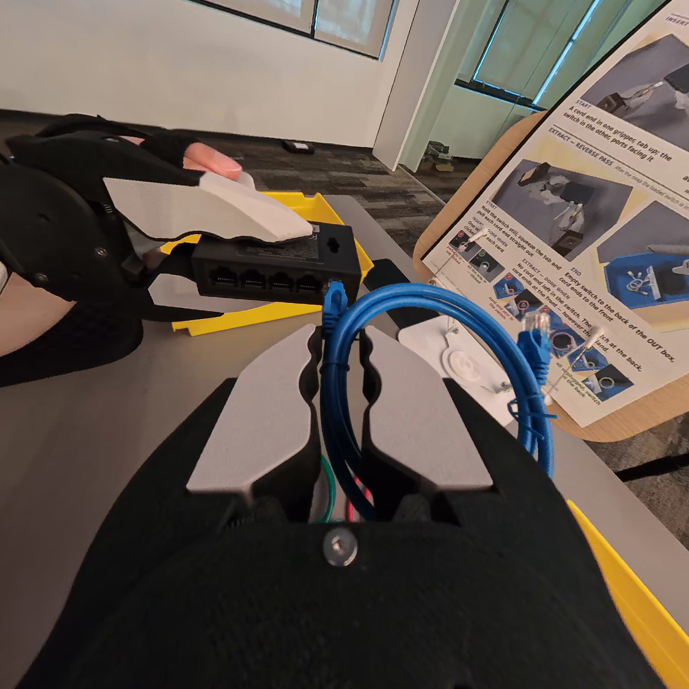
From this vantage point, how far off is the yellow bin seen at (261, 317)? Report lengths in millimeters. Just the number.
445

Is the distance from the camera to the instruction board seen at (596, 261) smaller than the distance from the camera to the black switch seen at (276, 261)?
nope

Tell me the distance between the camera and pixel (451, 514). Report lengths in millimeters. Just the number.
59

Depth reading at pixel (482, 195)? Report lengths in millimeters. Just the number.
375

In this picture, how far from the camera is the grey table seen at (93, 410)? Report lengths in millimeters. Just the number.
322

Does pixel (392, 170) sit beyond the 8000 mm mark from the camera?
nope

What's the camera's distance to pixel (228, 35)? Report lengths in millimeters. Just the number.
2022

